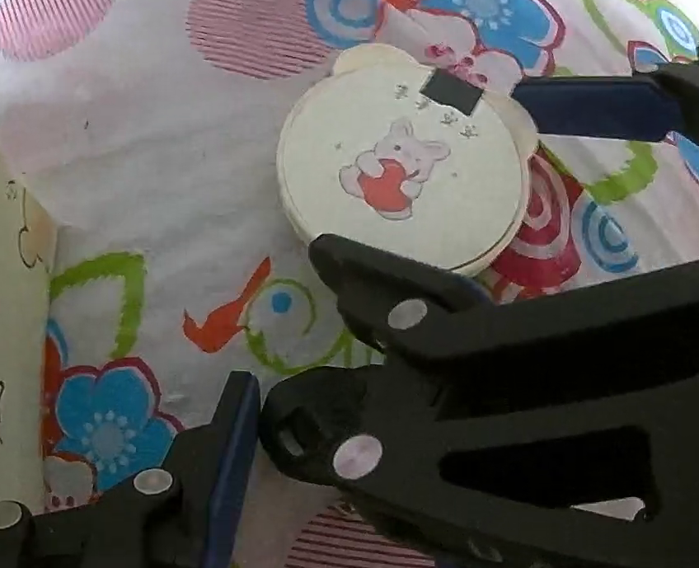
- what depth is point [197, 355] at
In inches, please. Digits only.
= 5.2
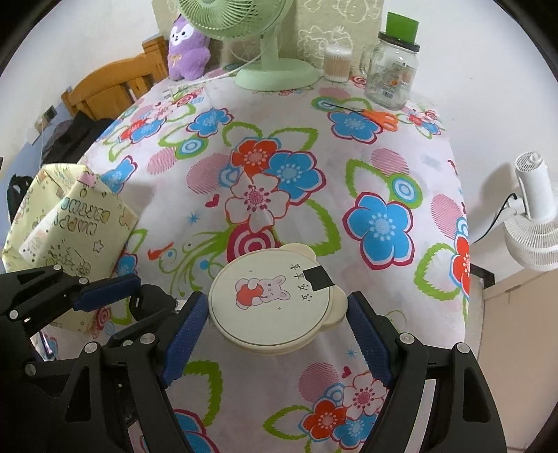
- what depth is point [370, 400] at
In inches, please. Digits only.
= 5.0
